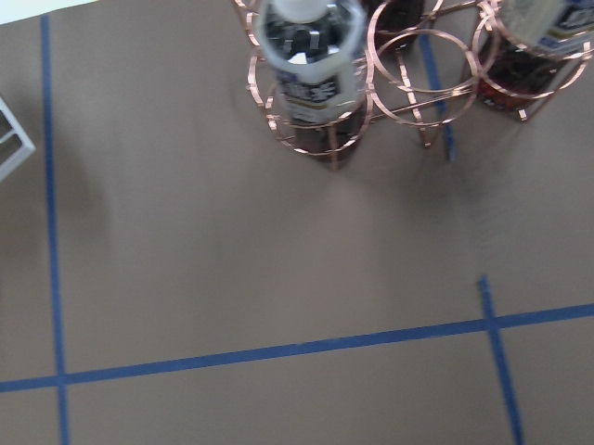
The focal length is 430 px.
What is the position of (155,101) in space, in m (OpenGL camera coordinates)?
(-0.147, 0.128, -0.448)

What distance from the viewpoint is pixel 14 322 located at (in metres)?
0.430

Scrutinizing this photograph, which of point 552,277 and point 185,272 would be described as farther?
point 185,272

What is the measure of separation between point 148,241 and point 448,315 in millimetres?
288

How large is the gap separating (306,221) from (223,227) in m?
0.081

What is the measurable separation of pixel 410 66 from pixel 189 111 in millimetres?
223

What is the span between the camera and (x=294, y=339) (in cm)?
38.7

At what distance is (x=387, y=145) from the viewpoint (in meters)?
0.404

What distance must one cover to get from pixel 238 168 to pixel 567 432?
1.184ft

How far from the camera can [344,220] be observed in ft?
1.306

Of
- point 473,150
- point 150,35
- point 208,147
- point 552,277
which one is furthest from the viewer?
point 150,35

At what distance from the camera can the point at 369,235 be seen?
0.392 meters

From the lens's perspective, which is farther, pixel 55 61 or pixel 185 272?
pixel 55 61

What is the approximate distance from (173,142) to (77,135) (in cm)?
10.8

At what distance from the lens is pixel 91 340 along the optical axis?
41.5cm

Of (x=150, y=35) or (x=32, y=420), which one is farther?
(x=150, y=35)

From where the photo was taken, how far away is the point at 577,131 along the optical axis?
1.247 feet

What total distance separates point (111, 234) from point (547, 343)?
0.408 meters

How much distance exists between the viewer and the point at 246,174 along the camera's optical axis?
42.0 centimetres

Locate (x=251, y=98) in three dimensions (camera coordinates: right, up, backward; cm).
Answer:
(-4.6, 12.7, -43.3)

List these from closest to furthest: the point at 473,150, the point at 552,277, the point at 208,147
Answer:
the point at 552,277, the point at 473,150, the point at 208,147

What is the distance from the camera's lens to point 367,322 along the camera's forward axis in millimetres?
380

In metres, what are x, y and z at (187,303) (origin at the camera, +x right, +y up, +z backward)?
(-0.104, -0.074, -0.407)
